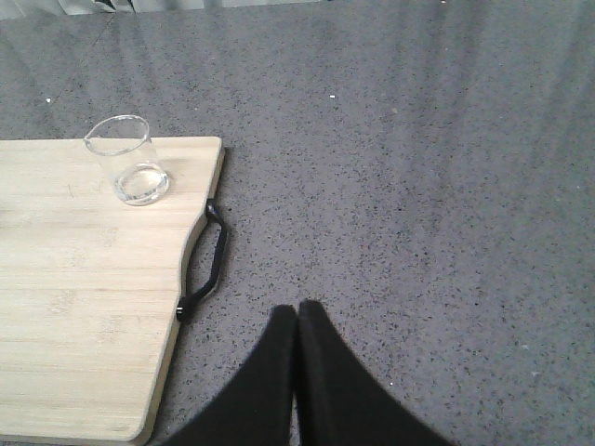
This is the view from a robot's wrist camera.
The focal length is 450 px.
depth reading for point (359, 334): 314 mm.
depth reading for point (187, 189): 399 mm.
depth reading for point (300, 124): 480 mm.
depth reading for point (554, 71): 510 mm.
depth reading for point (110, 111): 523 mm.
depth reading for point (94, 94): 550 mm.
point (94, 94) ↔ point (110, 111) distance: 49 mm.
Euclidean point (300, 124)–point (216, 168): 111 mm.
